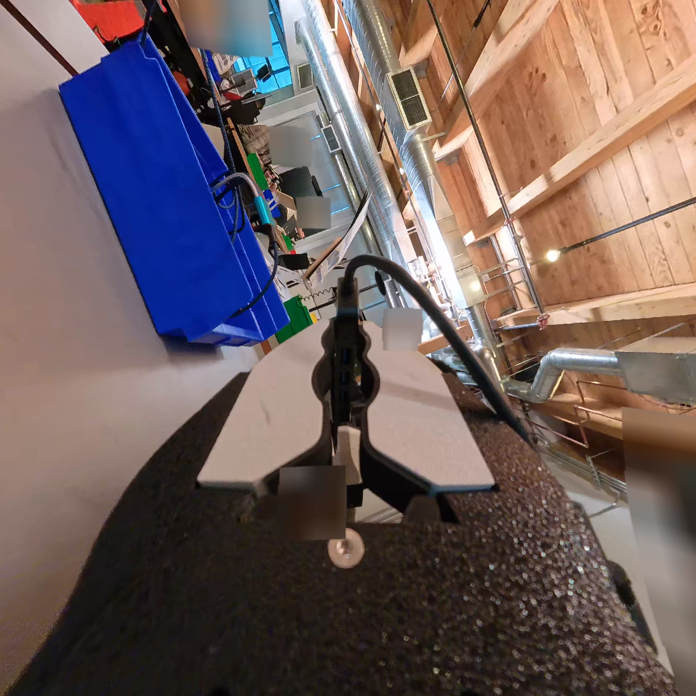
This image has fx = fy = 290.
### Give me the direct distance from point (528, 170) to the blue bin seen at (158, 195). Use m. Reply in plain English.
About 3.93 m apart.

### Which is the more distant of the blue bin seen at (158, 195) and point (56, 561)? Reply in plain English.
The blue bin seen at (158, 195) is deeper.

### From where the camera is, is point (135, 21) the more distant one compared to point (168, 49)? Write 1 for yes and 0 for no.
1

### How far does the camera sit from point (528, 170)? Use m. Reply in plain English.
3.10 m.

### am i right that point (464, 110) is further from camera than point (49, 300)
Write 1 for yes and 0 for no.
1

